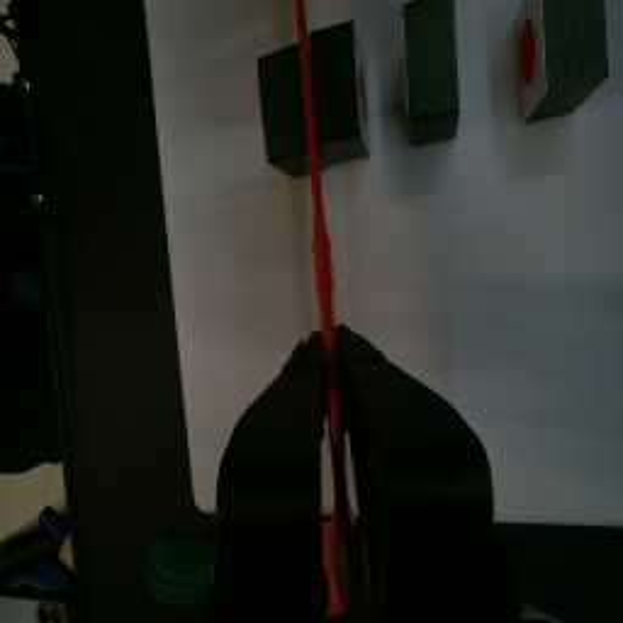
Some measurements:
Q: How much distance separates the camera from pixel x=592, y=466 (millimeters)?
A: Roughly 180 mm
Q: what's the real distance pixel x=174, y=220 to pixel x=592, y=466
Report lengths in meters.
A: Roughly 0.243 m
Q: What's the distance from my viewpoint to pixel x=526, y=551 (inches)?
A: Roughly 7.6 in
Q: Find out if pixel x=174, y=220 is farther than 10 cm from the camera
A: Yes
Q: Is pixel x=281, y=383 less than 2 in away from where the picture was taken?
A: No
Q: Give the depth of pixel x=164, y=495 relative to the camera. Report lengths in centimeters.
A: Roughly 24.9 cm
